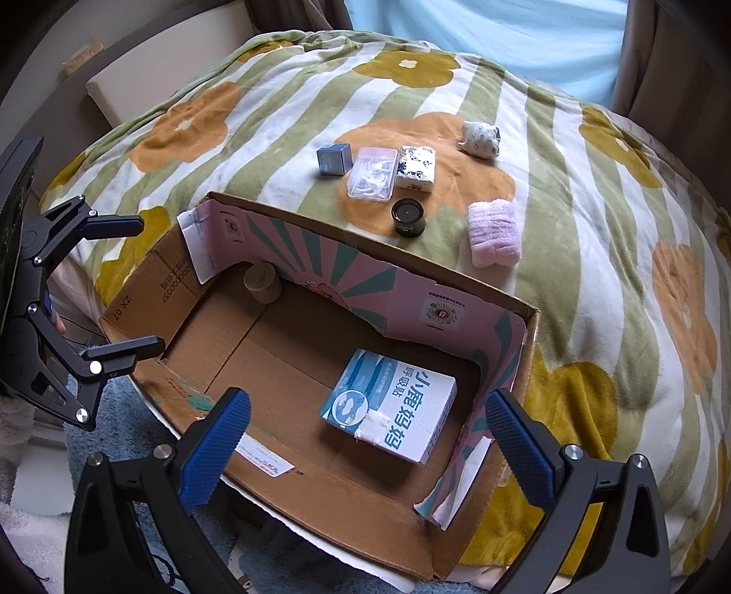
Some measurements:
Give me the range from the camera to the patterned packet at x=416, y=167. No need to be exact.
The depth is 29 centimeters.

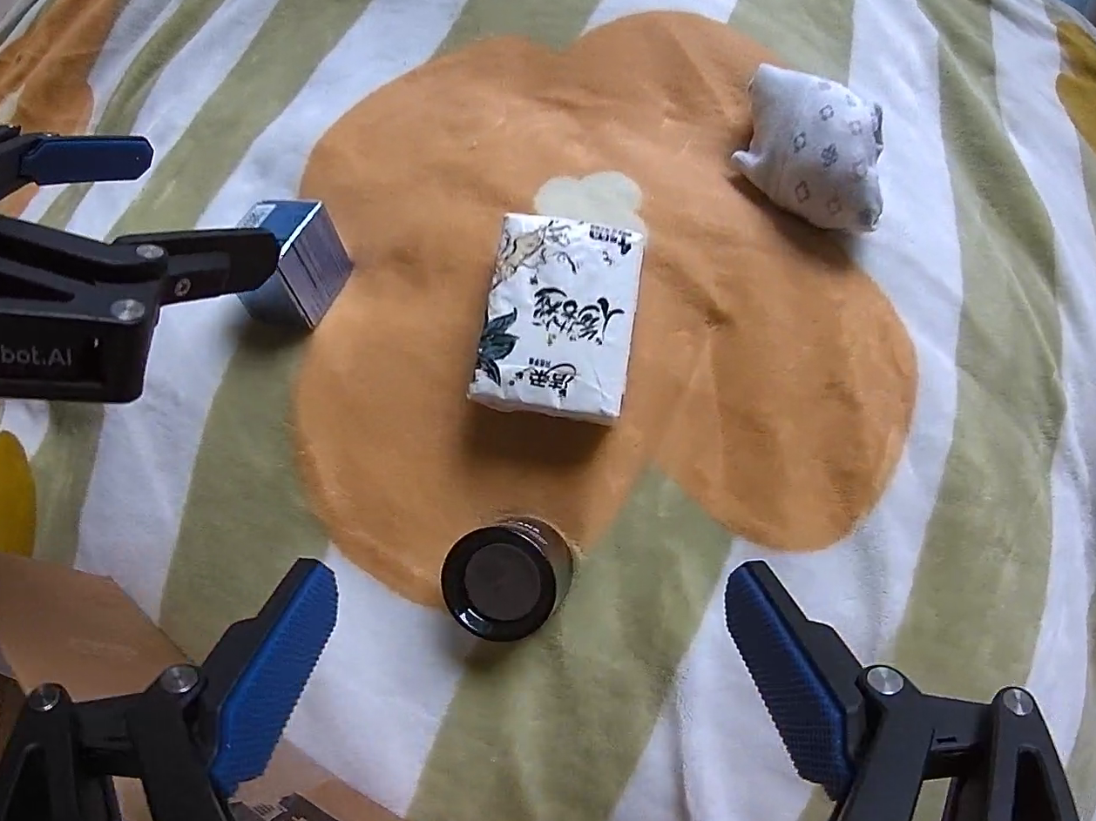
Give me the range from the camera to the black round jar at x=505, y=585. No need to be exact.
The depth is 15 centimeters.

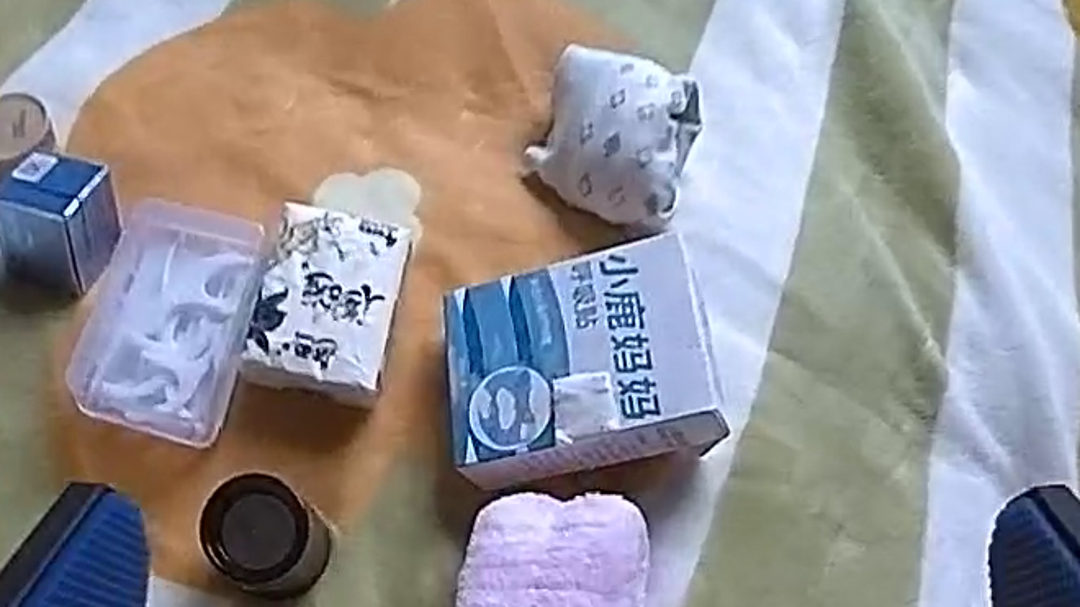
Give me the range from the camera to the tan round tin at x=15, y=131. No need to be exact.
The depth is 33 centimeters.

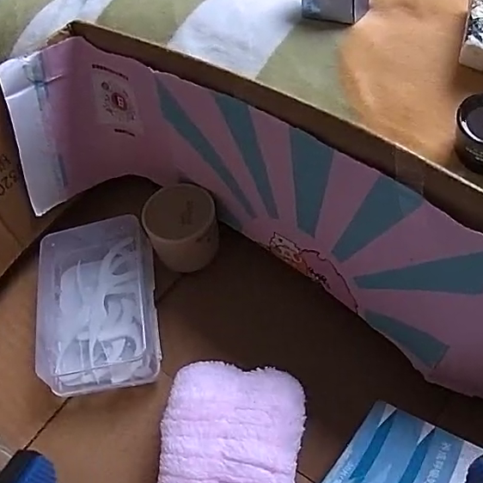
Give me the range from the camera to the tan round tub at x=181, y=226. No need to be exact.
The depth is 22 centimeters.

